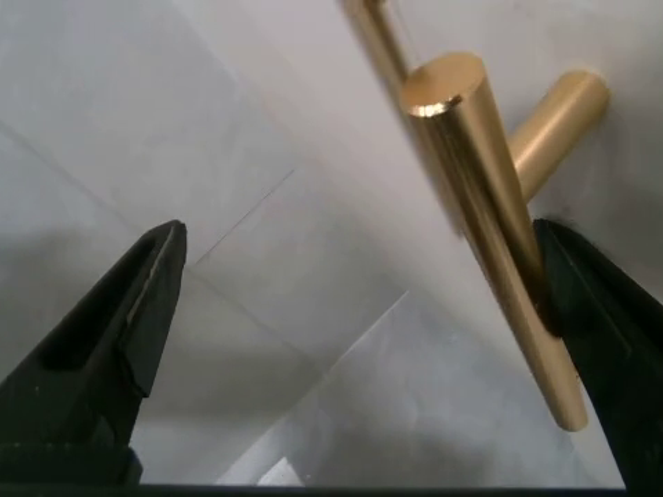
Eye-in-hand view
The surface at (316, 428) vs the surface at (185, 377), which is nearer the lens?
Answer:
the surface at (185, 377)
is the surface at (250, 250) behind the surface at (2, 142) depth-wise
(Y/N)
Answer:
Y
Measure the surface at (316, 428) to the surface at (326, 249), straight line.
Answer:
356 millimetres
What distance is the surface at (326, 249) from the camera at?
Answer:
694 millimetres
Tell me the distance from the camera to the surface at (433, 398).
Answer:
746 millimetres
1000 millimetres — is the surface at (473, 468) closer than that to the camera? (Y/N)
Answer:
Y
